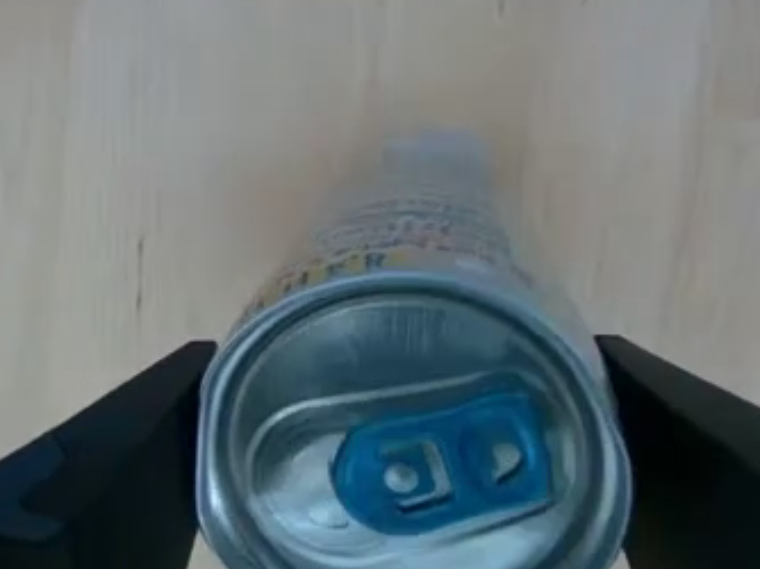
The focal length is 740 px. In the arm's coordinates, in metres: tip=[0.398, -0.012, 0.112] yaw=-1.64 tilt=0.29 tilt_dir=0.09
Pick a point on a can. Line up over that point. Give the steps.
Can: pixel (417, 488)
Where the gripper would land: (384, 371)
Gap right in the picture ≈ 0.004 m
Gap up in the picture ≈ -0.011 m
Picture right, in the arm's axes = (cos(yaw), sin(yaw)) = (cos(-1.64), sin(-1.64)) = (-0.069, -0.998)
Picture up, in the arm's axes = (-sin(yaw), cos(yaw)) = (0.998, -0.069)
Move = gap right × picture right + gap up × picture up = 0.004 × (-0.069, -0.998) + (-0.011) × (0.998, -0.069) = (-0.011, -0.003) m
Target = tip + move = (0.398, -0.012) + (-0.011, -0.003) = (0.387, -0.015) m
Distance to move = √((-0.011)² + (-0.003)²) = 0.011 m
Lined up already (within 0.02 m)? 0.011 < 0.02, so yes
